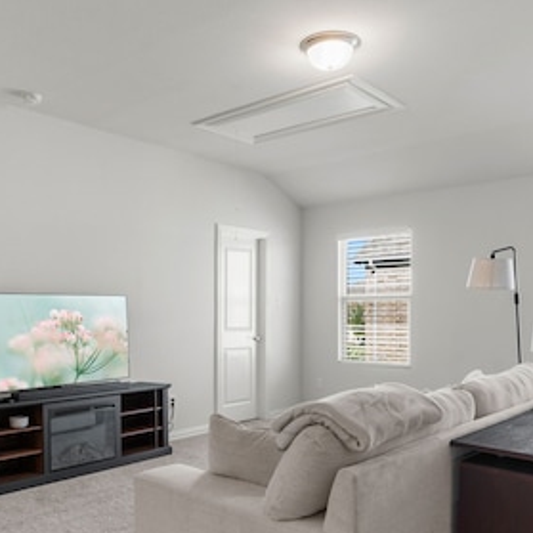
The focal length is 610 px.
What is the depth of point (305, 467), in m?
1.839
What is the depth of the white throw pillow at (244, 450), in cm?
221.9
